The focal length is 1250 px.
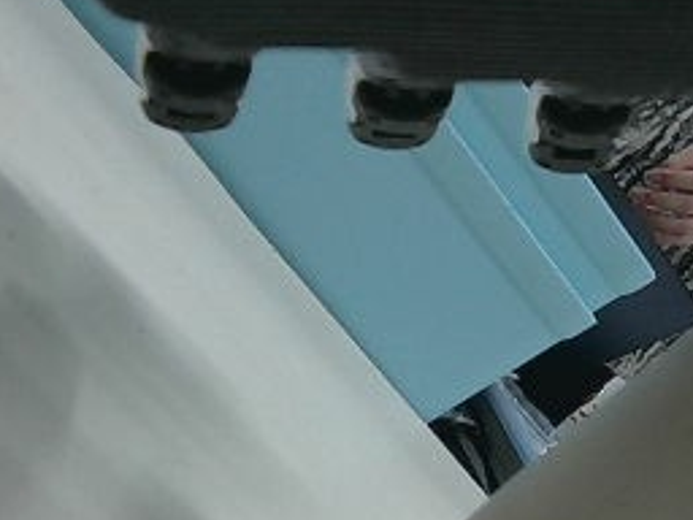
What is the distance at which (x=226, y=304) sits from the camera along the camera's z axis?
379 millimetres

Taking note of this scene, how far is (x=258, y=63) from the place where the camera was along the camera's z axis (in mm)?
497

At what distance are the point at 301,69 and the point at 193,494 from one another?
0.279m

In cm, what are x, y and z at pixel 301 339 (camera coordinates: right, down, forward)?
(-1.5, 2.8, 43.7)

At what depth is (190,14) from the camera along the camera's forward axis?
0.298ft

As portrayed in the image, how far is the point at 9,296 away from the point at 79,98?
17.3 centimetres

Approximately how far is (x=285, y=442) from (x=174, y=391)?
0.057 meters

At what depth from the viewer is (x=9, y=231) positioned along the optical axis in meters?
0.260

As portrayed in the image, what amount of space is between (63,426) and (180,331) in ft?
0.333

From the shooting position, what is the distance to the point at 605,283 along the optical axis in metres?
0.536

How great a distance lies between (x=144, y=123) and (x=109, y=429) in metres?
0.236

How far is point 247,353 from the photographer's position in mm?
358

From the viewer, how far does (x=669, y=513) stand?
0.165 m

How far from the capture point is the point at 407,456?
1.521ft

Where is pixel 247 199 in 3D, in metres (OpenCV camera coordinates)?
(-0.039, -0.024, 0.514)

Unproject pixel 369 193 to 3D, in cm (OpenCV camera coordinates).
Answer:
(1.0, -2.7, 51.6)

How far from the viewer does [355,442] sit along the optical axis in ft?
1.312
